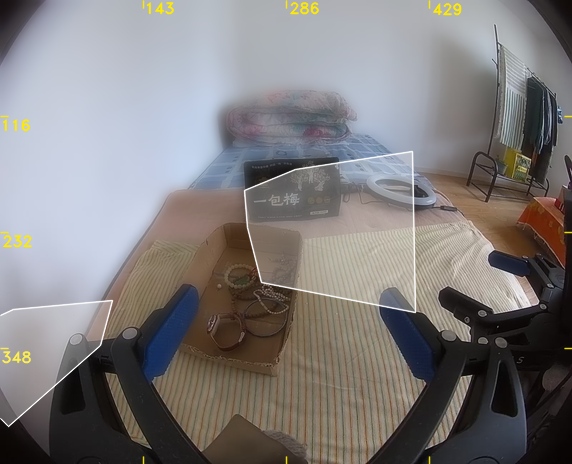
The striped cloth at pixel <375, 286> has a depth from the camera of 37cm.
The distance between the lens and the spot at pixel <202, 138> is 92cm.
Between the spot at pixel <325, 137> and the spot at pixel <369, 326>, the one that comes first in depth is the spot at pixel <369, 326>.
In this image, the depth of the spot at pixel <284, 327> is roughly 31cm.
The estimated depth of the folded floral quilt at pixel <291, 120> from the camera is 115cm.
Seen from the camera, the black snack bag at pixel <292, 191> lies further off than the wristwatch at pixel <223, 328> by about 24cm.
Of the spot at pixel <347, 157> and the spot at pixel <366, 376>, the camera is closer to the spot at pixel <366, 376>.
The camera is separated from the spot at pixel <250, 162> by 51cm.
